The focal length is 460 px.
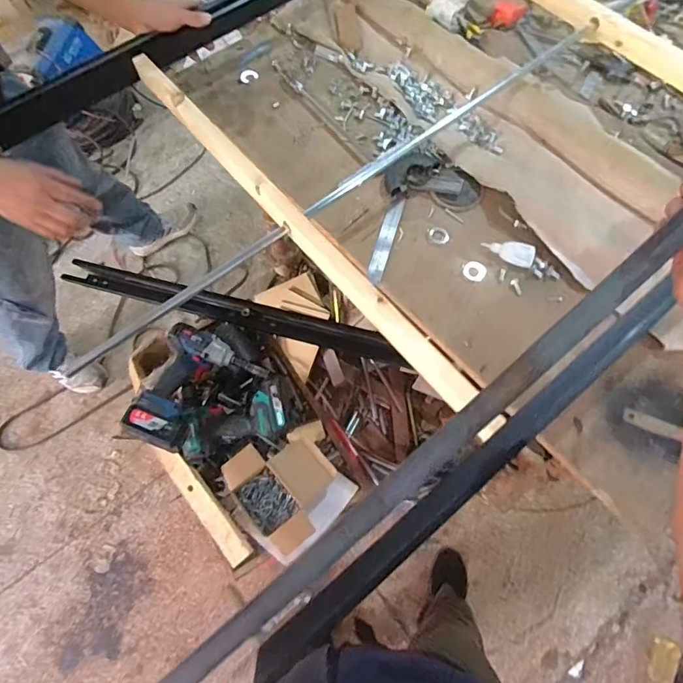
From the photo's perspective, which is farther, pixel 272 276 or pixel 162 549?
pixel 272 276

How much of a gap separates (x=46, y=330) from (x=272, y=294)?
0.72m

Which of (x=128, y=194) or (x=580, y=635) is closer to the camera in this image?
(x=580, y=635)

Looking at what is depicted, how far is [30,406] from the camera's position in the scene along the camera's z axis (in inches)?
65.16

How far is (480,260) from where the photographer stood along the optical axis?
0.82m

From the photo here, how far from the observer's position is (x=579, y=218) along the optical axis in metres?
0.80

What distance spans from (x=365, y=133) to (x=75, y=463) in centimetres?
140.4

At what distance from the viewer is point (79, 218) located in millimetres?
780

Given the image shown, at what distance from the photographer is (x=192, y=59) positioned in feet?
3.35

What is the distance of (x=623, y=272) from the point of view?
382 mm

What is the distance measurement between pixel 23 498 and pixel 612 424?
1710 millimetres

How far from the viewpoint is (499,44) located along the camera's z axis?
1046mm

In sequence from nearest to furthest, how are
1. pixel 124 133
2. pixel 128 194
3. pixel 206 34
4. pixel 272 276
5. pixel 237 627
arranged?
pixel 237 627 → pixel 206 34 → pixel 128 194 → pixel 272 276 → pixel 124 133

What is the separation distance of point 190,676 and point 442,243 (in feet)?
2.33

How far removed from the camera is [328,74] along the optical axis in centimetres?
100.8

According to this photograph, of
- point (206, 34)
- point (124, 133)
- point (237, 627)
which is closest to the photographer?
point (237, 627)

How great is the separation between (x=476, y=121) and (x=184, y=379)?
0.78 m

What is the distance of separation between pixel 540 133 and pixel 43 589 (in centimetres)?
180.3

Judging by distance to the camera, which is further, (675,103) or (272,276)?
(272,276)

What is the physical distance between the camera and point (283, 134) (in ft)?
3.14

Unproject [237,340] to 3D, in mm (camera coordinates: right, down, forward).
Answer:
(-245, -2, 1092)

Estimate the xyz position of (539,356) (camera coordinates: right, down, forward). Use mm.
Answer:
(164, 12, 384)

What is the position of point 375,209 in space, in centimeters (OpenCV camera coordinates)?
(6.3, -24.5, 86.0)
